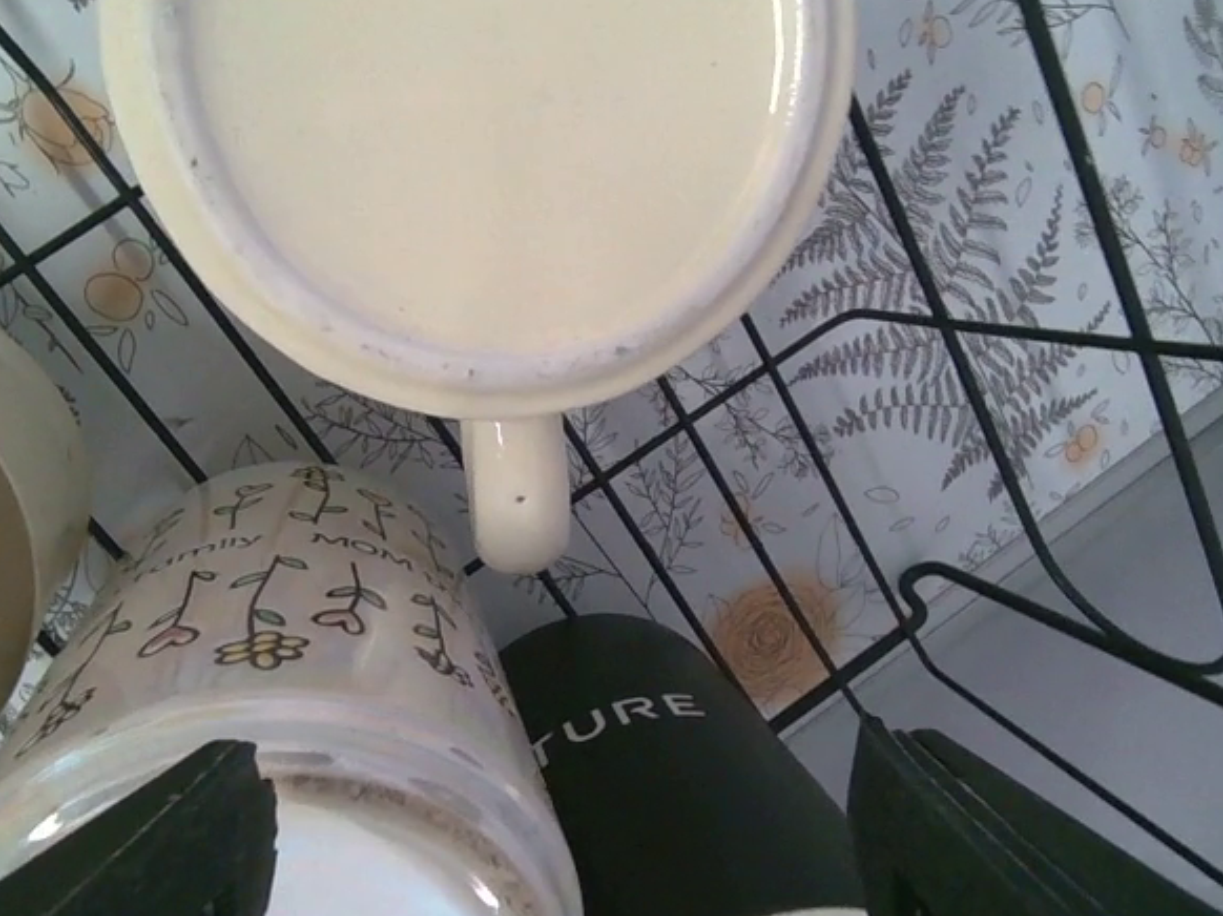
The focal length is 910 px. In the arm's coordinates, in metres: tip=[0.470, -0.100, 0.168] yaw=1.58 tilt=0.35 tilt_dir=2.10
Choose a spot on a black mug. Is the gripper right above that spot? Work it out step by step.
Black mug: pixel (705, 824)
Where the gripper would land: (407, 443)
Error right in the image ~ 0.037 m
Error up in the image ~ -0.047 m
Image right, in the arm's axes = (cos(yaw), sin(yaw)) = (cos(1.58), sin(1.58)) = (-0.009, 1.000)
Image up, in the arm's axes = (-sin(yaw), cos(yaw)) = (-1.000, -0.009)
Move = error right * image right + error up * image up = 0.037 * (-0.009, 1.000) + (-0.047) * (-1.000, -0.009) = (0.047, 0.037) m
New position = tip + move = (0.470, -0.100) + (0.047, 0.037) = (0.517, -0.063) m
Distance to move = sqrt(0.047**2 + 0.037**2) = 0.060 m
Lined up (within 0.02 m)? 0.060 >= 0.02, so no
